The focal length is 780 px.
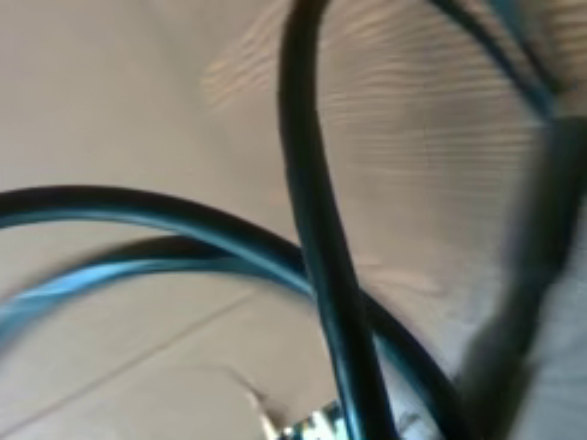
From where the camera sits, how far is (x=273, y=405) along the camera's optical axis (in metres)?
0.872

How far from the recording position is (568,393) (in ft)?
1.010

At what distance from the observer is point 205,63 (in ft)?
2.265

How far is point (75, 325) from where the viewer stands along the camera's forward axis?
827mm

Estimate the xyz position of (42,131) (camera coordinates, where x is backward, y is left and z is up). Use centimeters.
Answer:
(-81.3, 24.1, 8.8)

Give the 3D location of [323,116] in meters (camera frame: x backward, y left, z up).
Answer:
(-0.431, -0.018, 0.057)

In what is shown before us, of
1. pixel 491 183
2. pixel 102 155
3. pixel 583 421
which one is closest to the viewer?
pixel 491 183

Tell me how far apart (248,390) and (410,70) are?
2.070ft

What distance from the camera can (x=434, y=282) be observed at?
1.336 feet

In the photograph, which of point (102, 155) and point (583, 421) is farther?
point (102, 155)

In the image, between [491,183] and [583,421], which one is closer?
[491,183]

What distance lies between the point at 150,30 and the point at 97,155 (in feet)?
0.452

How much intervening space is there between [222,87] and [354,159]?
286 mm

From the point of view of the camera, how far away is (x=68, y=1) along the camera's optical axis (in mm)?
811

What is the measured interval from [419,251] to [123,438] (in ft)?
1.779

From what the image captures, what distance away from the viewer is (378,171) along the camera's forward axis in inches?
15.35

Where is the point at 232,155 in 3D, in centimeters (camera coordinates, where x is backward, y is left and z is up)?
(-83.5, 6.0, 6.8)

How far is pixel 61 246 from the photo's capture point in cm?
82.0

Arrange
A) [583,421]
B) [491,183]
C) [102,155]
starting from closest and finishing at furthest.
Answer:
[491,183], [583,421], [102,155]

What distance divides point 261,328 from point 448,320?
1.536 feet

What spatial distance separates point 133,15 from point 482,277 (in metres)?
0.594

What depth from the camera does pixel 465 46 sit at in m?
0.238
